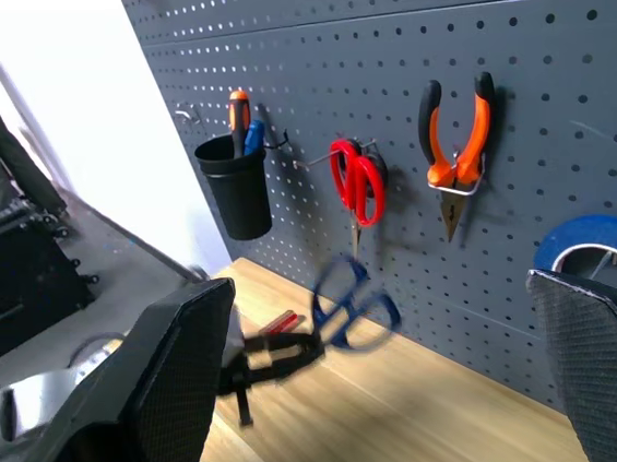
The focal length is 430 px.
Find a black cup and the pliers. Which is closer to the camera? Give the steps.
Black cup: at (236, 179), depth: about 50.5 cm
Pliers: at (445, 177), depth: about 34.3 cm
Depths: 34.3 < 50.5
Closer: pliers
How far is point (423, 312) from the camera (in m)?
0.53
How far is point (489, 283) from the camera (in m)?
0.42
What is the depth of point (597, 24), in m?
0.24
